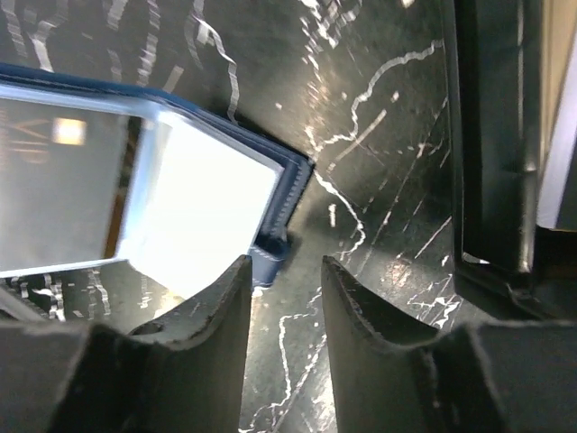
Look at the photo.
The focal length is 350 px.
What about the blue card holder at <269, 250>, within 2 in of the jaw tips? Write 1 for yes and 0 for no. 1
